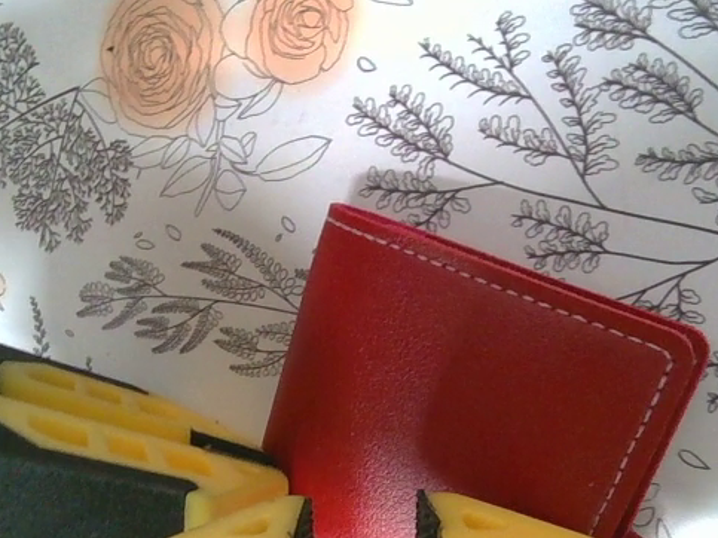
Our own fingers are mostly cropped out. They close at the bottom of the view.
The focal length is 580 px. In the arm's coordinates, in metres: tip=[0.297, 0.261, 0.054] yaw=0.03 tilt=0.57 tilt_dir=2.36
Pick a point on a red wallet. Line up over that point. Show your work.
Red wallet: pixel (448, 367)
Spot straight below the gripper: (409, 477)
Error right in the picture: about 0.009 m
Error up in the picture: about 0.023 m
Picture right, in the arm's axes = (cos(yaw), sin(yaw)) = (cos(0.03), sin(0.03)) = (1.000, 0.030)
Picture up, in the arm's axes = (-sin(yaw), cos(yaw)) = (-0.030, 1.000)
Move = error right * picture right + error up * picture up = 0.009 * (1.000, 0.030) + 0.023 * (-0.030, 1.000) = (0.008, 0.023) m
New position = tip + move = (0.297, 0.261) + (0.008, 0.023) = (0.305, 0.284) m
Distance to move = sqrt(0.008^2 + 0.023^2) = 0.024 m
Lined up already (within 0.02 m)? 0.024 >= 0.02, so no
